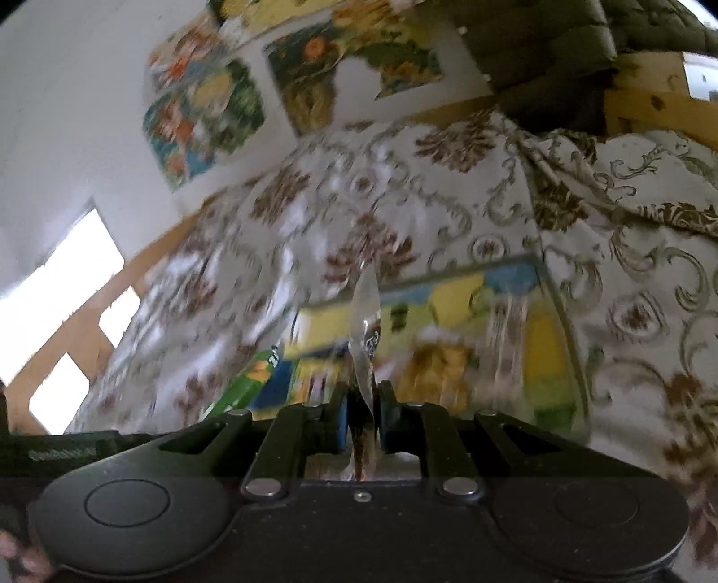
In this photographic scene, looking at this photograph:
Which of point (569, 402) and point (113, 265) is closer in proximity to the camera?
point (569, 402)

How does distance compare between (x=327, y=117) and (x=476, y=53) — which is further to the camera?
(x=327, y=117)

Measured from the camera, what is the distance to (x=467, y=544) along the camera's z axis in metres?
0.040

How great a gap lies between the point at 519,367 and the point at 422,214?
0.381 meters

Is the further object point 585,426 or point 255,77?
point 255,77

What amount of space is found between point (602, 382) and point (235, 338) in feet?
1.638

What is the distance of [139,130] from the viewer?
0.975 m

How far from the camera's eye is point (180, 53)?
80.8 centimetres

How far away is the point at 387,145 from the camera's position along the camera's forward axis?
0.656 meters

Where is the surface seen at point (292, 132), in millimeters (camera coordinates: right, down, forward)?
(-239, -595, 1001)

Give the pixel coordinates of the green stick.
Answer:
[237,386]

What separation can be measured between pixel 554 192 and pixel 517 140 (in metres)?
0.202

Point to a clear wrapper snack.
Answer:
[366,322]

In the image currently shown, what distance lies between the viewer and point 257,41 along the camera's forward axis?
80.8 centimetres

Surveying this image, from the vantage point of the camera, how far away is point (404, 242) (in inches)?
21.77

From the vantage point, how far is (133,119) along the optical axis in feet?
3.102

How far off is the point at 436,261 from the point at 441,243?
0.141 feet

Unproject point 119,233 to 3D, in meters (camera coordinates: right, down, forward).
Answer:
(-1.149, -0.358, 1.241)

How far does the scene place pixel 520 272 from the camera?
14.60 inches
